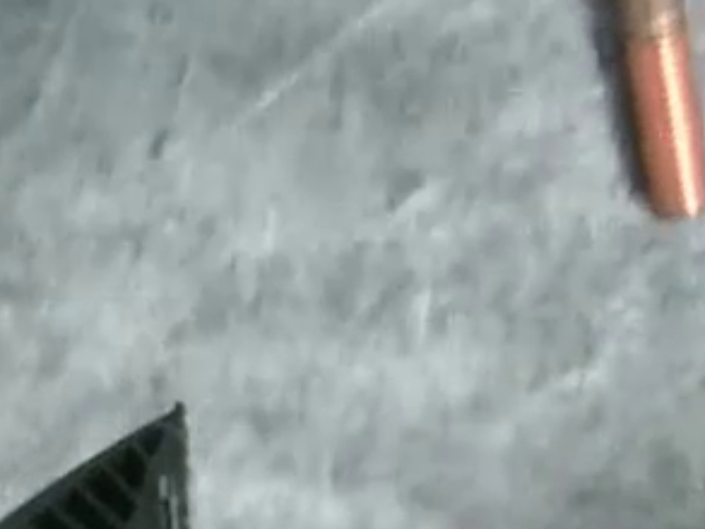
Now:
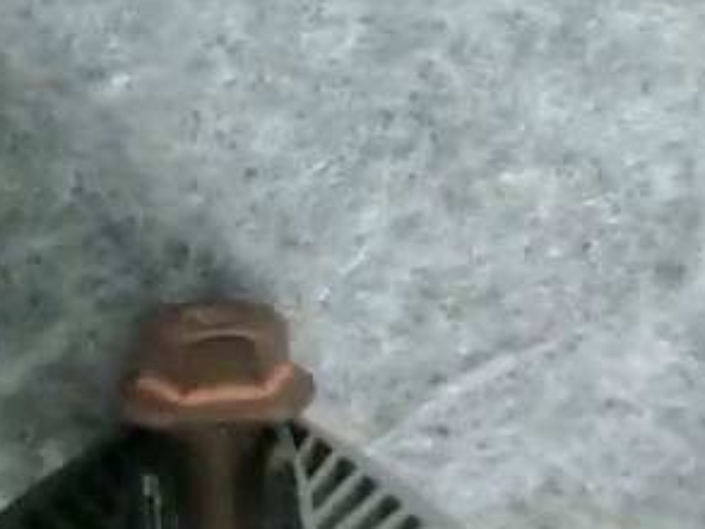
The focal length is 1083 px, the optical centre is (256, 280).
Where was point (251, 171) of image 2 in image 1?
out of view
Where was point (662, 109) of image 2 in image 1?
out of view
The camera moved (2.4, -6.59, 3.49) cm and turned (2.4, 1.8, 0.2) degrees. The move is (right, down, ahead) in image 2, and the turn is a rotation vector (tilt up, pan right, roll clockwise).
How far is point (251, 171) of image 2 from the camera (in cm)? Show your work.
In image 1: out of view, so can't triangulate
Depth by eye ≈ 11.7 cm
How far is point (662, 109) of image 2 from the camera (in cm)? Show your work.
In image 1: out of view, so can't triangulate
Depth by eye ≈ 12.0 cm
